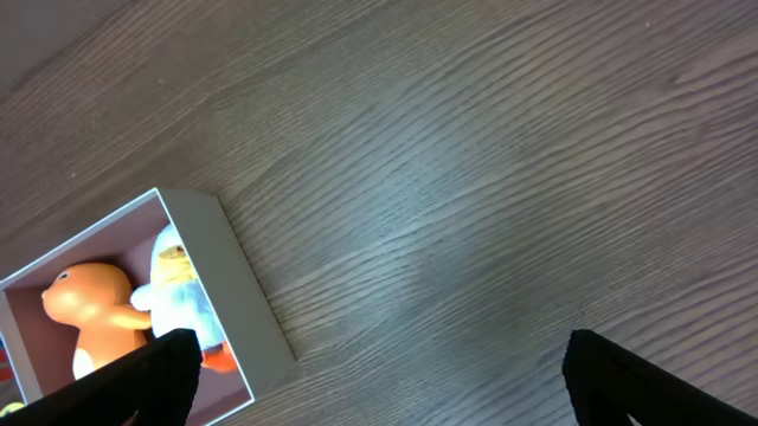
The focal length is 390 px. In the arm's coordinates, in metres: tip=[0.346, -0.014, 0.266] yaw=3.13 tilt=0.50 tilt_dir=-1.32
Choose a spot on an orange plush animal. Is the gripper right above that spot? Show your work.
Orange plush animal: pixel (85, 299)
Where the gripper would land: (416, 264)
Offset right in the picture ≈ -0.309 m
Offset up in the picture ≈ -0.038 m
Picture right, in the arm's axes = (cos(yaw), sin(yaw)) = (cos(3.13), sin(3.13)) = (-1.000, 0.012)
Picture up, in the arm's axes = (-sin(yaw), cos(yaw)) = (-0.012, -1.000)
Move = offset right × picture right + offset up × picture up = -0.309 × (-1.000, 0.012) + (-0.038) × (-0.012, -1.000) = (0.309, 0.034) m
Target = tip + move = (0.346, -0.014) + (0.309, 0.034) = (0.655, 0.020) m
Length of the move = √(0.309² + 0.034²) = 0.311 m
Lined up (within 0.02 m)? 0.311 ≥ 0.02, so no
